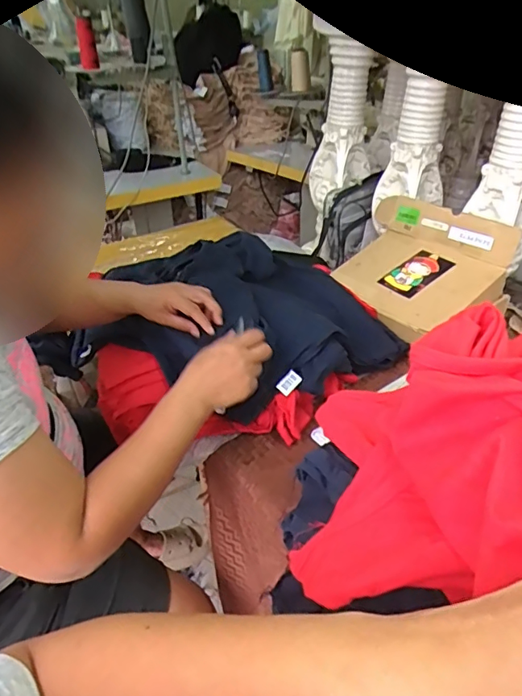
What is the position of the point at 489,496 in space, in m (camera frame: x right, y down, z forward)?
(0.132, 0.086, 0.283)

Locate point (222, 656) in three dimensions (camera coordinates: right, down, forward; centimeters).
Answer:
(-1.8, 14.6, 23.3)

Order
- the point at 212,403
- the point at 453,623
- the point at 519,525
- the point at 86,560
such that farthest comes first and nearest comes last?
the point at 212,403 > the point at 86,560 > the point at 519,525 > the point at 453,623

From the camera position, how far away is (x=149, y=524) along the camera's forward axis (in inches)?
52.25

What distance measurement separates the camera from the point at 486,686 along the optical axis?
0.582 feet

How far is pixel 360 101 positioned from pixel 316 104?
0.598 m

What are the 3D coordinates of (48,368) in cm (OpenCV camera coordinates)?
(-51.8, 5.0, 120.0)

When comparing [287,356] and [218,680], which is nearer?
[218,680]

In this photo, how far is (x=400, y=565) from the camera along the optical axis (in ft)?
1.063

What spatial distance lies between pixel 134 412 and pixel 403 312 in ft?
1.572

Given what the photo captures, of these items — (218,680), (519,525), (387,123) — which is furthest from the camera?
(387,123)

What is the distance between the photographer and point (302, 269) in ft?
3.147

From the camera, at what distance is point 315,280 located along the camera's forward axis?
0.927m

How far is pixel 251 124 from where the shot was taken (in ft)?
5.927

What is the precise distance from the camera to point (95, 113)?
1.562 metres

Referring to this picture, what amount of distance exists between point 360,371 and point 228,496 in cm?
30.1

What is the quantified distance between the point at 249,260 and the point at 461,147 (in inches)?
33.70

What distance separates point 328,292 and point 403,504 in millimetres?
576

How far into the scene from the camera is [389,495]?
0.378 m

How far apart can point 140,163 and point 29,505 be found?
113.1cm

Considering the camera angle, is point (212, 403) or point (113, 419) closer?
point (212, 403)

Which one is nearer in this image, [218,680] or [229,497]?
[218,680]

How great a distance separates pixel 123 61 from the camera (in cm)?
154.7
